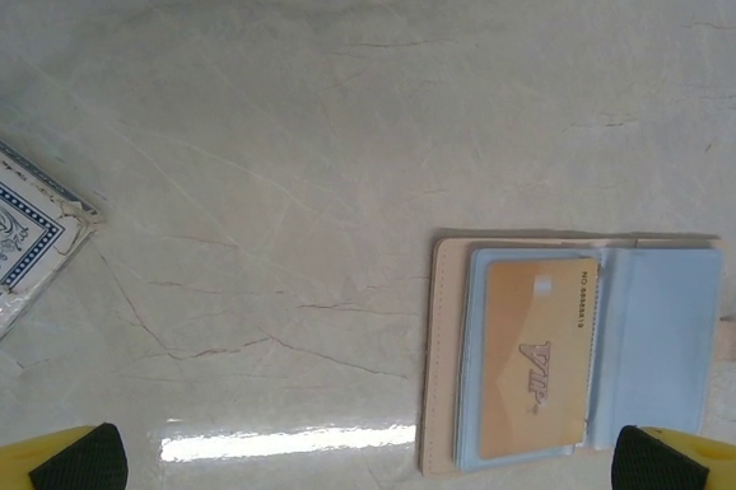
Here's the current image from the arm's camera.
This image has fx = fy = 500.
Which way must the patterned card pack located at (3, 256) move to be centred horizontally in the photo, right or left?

Right.

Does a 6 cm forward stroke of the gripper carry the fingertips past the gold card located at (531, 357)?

No.

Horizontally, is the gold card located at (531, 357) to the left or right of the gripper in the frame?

Right.

